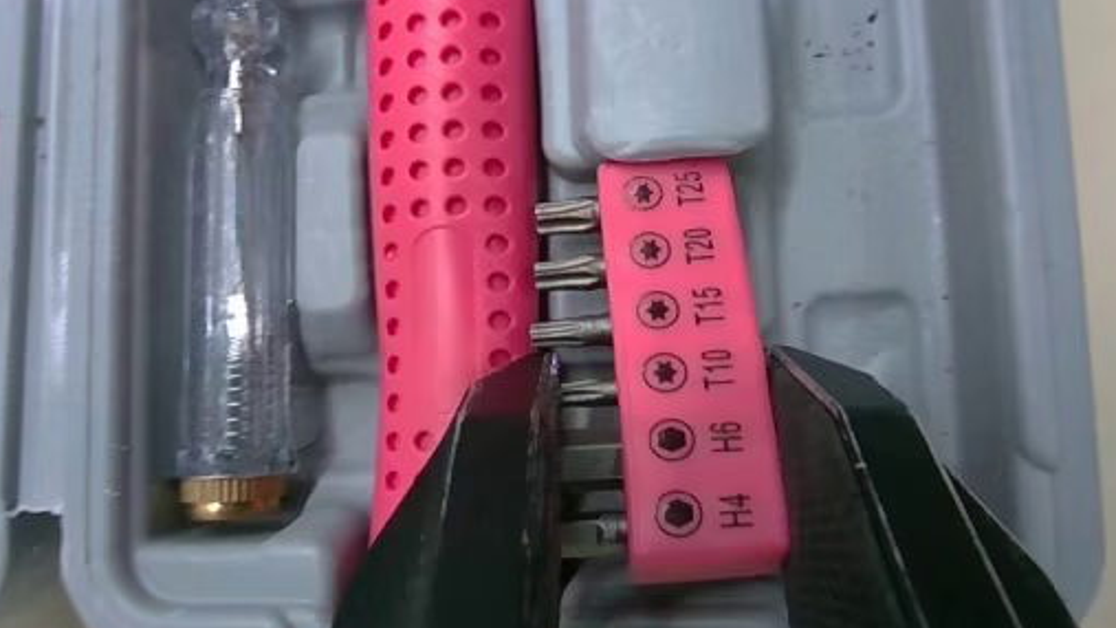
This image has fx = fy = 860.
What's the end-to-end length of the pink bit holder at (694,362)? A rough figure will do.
5 centimeters
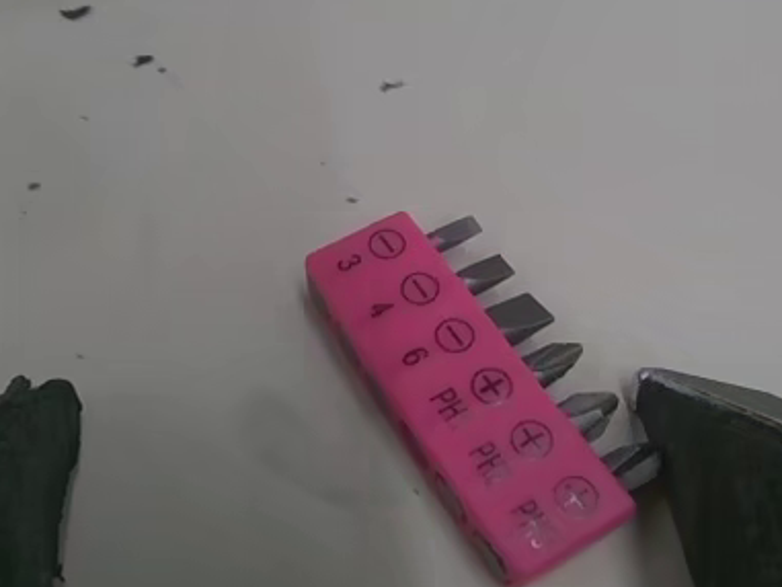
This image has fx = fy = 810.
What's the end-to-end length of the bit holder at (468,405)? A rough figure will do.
5 centimeters
